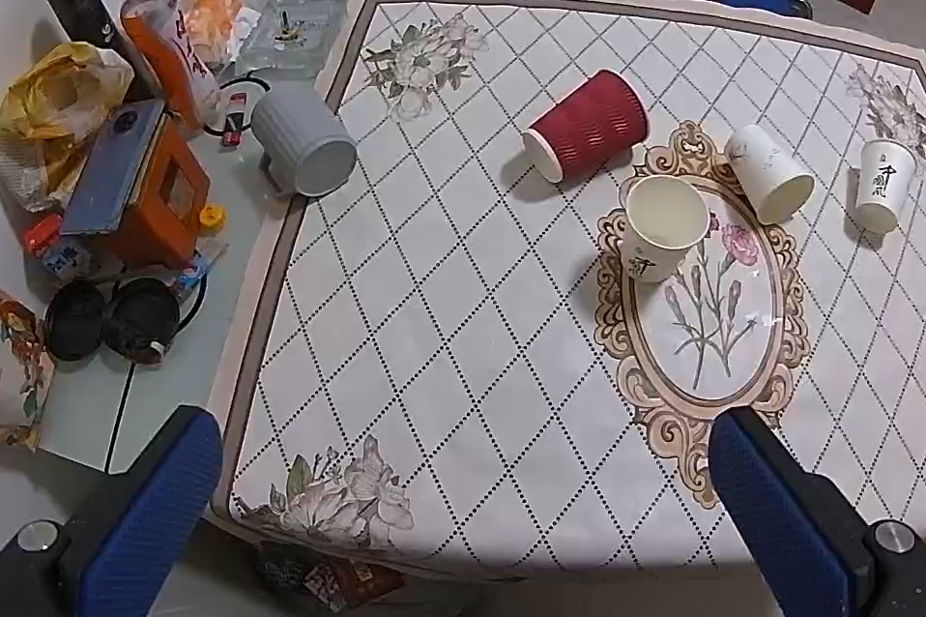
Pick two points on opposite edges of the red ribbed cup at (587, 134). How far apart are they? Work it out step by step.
Physical span ≈ 8.6 cm
Endpoints: (560, 100), (612, 165)
Span in pixels = √((612 − 560)² + (165 − 100)²) = 83 px
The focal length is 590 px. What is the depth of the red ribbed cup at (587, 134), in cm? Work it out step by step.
Depth = focal length × physical span ÷ span in pixels = 590 × 8.6 ÷ 83 = 61.1 cm
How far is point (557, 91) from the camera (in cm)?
67.5
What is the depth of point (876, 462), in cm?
42.7
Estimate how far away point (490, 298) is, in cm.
54.6
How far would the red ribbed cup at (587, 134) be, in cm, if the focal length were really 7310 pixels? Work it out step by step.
Depth = focal length × physical span ÷ span in pixels = 7310 × 8.6 ÷ 83 = 757.4 cm
